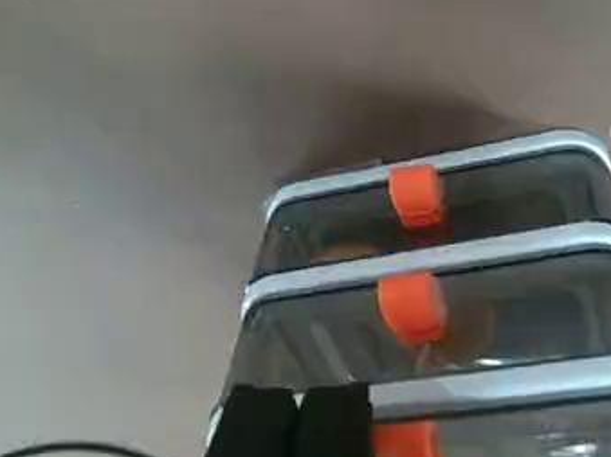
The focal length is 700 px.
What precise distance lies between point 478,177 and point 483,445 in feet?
0.334

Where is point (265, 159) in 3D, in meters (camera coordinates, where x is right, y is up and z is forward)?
(-0.015, 0.026, 0.265)

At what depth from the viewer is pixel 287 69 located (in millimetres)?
238

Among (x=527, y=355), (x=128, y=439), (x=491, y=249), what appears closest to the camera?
(x=527, y=355)

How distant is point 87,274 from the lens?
1.061 ft

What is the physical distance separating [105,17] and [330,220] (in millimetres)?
104

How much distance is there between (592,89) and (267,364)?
13.9 cm

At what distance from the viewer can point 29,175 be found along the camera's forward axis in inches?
11.33

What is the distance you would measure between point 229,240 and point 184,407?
0.133m

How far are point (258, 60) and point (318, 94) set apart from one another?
0.024 meters

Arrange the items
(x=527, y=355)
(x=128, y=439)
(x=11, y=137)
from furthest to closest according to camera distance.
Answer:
(x=128, y=439), (x=11, y=137), (x=527, y=355)

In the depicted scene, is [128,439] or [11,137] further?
[128,439]

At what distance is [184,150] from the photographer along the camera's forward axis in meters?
0.268

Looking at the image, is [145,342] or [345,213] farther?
[145,342]

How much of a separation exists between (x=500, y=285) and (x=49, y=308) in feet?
0.759

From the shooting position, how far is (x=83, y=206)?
0.967 feet

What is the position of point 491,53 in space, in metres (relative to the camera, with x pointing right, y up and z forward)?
(0.061, 0.058, 0.223)

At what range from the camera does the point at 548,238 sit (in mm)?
203

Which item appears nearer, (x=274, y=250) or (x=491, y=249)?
(x=491, y=249)

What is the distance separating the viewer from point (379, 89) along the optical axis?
23.8 centimetres

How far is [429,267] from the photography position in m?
0.212

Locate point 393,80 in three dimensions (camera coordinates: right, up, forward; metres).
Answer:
(0.030, 0.051, 0.235)

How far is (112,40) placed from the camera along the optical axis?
0.788 feet
